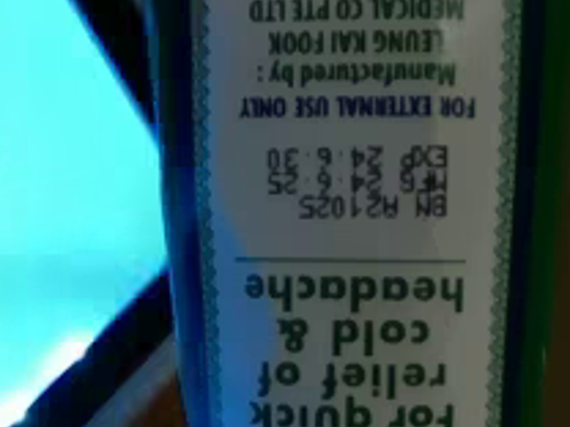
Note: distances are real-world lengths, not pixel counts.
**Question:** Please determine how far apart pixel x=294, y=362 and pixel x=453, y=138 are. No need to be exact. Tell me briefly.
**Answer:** My estimate is 2 centimetres.

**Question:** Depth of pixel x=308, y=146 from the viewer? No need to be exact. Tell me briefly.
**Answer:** Estimated at 6 centimetres.

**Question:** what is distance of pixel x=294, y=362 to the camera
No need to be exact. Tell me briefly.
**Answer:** The depth is 6 centimetres.

